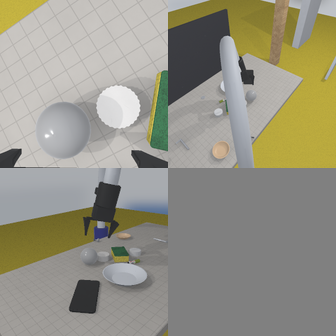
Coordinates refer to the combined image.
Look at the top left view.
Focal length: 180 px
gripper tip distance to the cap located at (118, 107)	97 mm
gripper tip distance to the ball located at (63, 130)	52 mm
